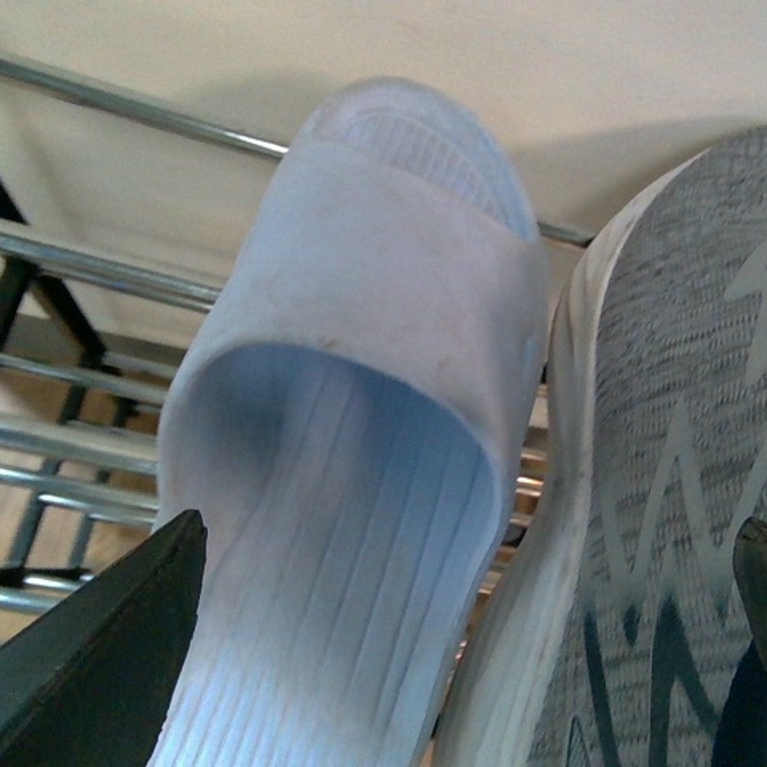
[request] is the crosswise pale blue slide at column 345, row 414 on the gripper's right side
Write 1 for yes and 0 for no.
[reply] 0
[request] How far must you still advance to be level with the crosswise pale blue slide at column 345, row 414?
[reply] 0.059m more.
